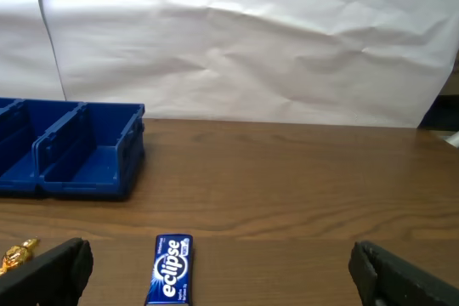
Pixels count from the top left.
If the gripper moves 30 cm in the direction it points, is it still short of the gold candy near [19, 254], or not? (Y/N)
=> N
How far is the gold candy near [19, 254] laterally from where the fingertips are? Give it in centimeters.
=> 20 cm left
